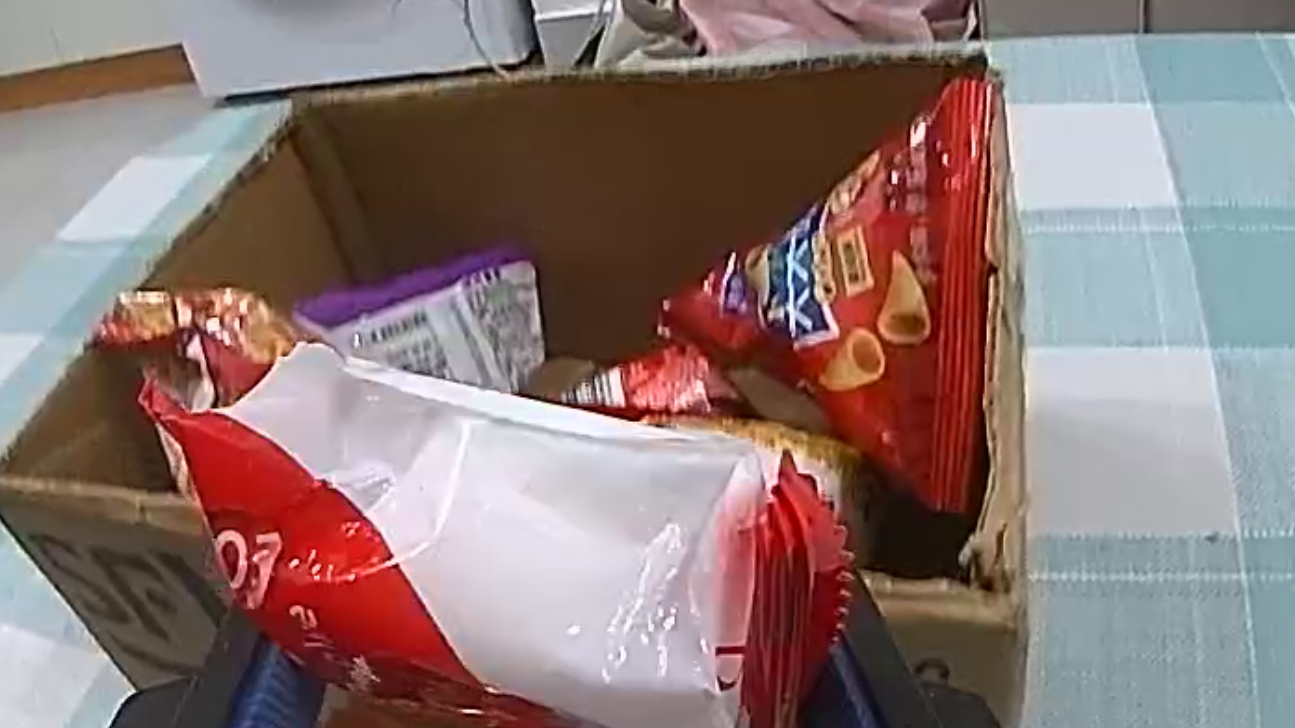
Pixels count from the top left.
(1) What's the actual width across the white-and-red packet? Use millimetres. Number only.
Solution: 32
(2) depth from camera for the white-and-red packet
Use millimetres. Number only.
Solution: 101
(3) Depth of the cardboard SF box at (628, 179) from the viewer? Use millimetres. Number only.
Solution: 338
